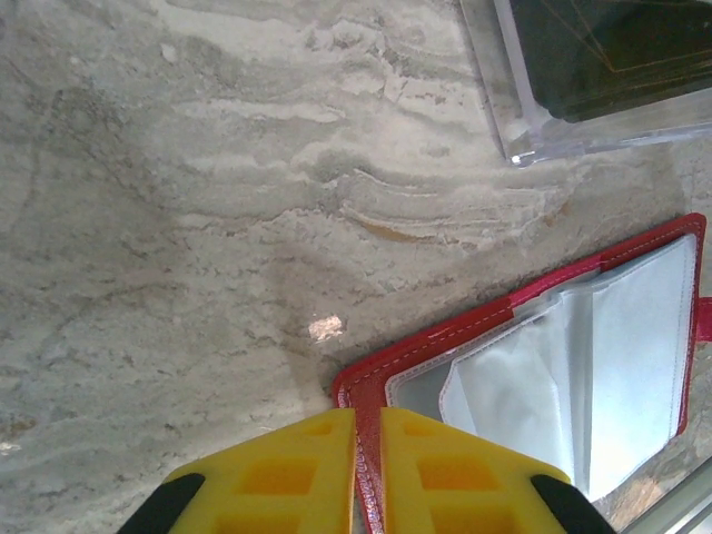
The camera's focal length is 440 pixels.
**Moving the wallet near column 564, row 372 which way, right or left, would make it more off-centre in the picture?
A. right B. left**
A

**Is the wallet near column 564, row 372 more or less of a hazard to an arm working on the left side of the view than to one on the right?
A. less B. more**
A

